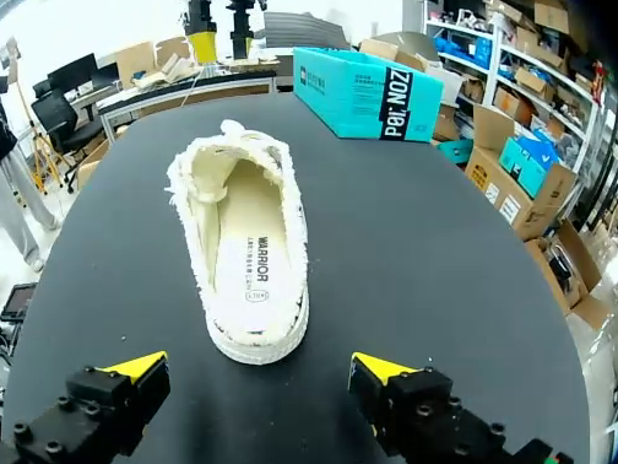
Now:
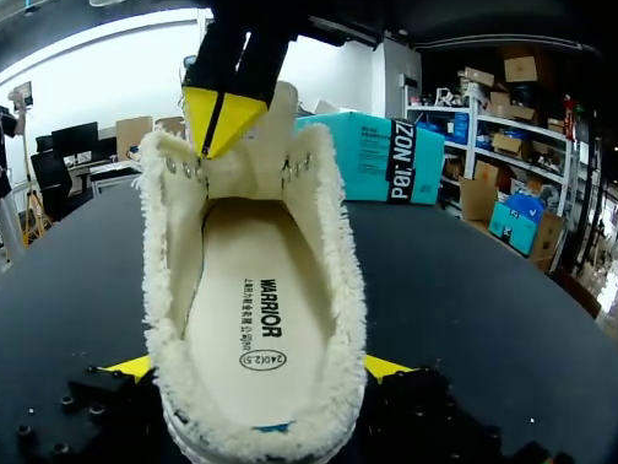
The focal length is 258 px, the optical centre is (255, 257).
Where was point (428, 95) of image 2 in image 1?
[450, 13]
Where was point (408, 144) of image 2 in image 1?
[403, 89]
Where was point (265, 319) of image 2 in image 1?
[259, 269]
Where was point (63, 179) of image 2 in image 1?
[68, 116]
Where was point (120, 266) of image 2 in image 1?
[156, 224]
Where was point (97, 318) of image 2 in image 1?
[150, 269]
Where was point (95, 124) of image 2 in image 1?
[91, 56]
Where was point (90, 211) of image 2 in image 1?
[113, 164]
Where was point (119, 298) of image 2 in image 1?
[161, 252]
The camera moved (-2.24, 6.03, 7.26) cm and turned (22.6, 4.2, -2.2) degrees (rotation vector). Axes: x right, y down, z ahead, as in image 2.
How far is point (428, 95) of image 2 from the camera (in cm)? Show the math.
In image 1: (450, 13)
Lens distortion: too large to triangulate
Depth by eye ≈ 222.1 cm
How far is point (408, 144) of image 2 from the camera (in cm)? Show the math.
In image 1: (403, 89)
Lens distortion: too large to triangulate
Depth by eye ≈ 35.6 cm
